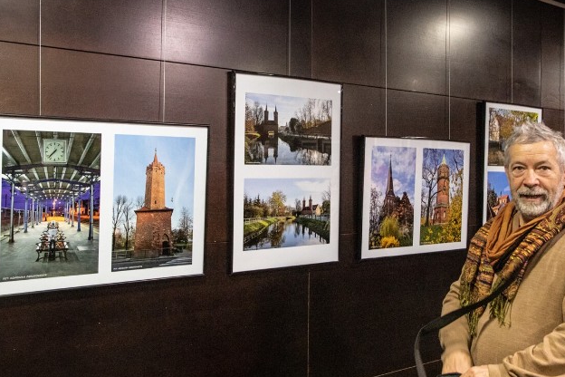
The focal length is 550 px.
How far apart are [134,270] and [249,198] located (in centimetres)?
63

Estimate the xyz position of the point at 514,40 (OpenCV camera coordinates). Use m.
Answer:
(1.59, -1.01, 3.74)

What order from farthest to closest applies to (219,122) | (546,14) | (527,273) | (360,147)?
(546,14)
(360,147)
(219,122)
(527,273)

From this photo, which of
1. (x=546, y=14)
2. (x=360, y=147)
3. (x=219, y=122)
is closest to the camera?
(x=219, y=122)

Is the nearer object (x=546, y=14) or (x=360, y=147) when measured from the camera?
(x=360, y=147)

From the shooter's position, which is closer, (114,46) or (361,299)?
(114,46)

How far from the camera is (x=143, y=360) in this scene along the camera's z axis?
2385 millimetres

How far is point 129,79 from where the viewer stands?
230cm

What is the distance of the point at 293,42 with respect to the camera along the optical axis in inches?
109

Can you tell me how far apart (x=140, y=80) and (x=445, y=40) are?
77.5 inches

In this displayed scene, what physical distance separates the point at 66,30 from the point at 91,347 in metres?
1.27

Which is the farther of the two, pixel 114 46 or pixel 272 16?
pixel 272 16

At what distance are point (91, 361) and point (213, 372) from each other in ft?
1.88

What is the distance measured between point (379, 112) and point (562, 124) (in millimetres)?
1794

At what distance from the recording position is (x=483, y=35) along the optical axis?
11.7 feet

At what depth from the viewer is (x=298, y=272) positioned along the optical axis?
9.33 ft

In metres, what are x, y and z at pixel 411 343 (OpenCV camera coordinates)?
(0.77, 0.92, 3.33)

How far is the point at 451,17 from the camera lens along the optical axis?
339cm

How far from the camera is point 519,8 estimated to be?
3.76 metres

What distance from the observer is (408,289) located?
331cm

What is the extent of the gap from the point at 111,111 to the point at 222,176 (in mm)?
586

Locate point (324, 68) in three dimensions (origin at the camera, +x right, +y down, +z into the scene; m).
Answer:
(0.22, -0.63, 2.88)

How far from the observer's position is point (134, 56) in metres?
2.31
